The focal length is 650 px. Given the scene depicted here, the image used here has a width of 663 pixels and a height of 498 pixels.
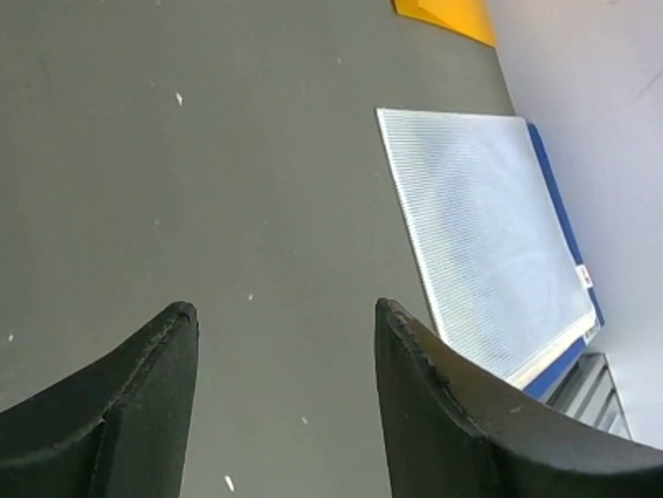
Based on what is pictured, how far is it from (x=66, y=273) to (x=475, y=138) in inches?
18.18

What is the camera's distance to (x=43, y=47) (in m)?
0.262

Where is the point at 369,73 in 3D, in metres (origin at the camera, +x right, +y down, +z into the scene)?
(0.028, -0.133, 0.489)

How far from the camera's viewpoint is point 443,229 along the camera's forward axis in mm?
525

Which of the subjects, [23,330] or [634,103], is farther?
[634,103]

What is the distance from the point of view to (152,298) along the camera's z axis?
0.282m

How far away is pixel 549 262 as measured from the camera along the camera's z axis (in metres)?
0.687

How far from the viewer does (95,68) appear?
0.282m

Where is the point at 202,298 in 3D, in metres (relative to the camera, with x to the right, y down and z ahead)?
(-0.062, 0.024, 0.306)

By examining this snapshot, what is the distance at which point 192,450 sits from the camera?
0.925 feet

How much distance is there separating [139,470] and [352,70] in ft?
1.352

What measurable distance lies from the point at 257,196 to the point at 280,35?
0.119 meters

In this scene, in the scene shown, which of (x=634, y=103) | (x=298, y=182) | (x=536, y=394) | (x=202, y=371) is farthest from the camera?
(x=634, y=103)

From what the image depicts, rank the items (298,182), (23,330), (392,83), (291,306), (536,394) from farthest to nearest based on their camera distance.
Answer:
(536,394) > (392,83) > (298,182) > (291,306) > (23,330)

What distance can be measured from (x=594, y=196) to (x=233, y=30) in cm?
54.0

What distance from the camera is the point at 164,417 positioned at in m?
0.111

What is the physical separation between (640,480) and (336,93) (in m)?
0.419

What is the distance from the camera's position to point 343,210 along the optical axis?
41.9 centimetres

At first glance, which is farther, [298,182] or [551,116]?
[551,116]

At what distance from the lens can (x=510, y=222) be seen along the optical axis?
0.636 m

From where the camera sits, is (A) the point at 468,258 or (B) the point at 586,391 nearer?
(A) the point at 468,258

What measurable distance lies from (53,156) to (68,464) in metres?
0.219

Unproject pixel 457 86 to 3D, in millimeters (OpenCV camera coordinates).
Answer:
(119, -155, 623)
